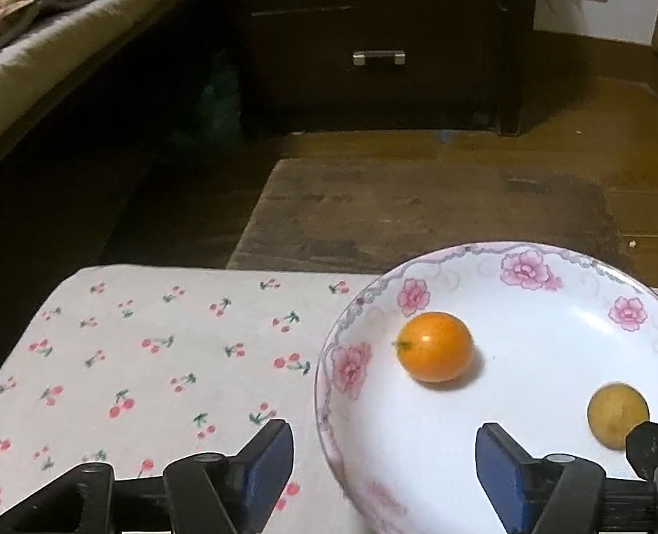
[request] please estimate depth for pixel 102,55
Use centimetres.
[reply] 51.7cm
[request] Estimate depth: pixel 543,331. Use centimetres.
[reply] 25.8cm
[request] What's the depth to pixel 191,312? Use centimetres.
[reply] 30.3cm
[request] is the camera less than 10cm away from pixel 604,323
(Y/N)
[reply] N
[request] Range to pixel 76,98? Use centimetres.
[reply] 47.1cm
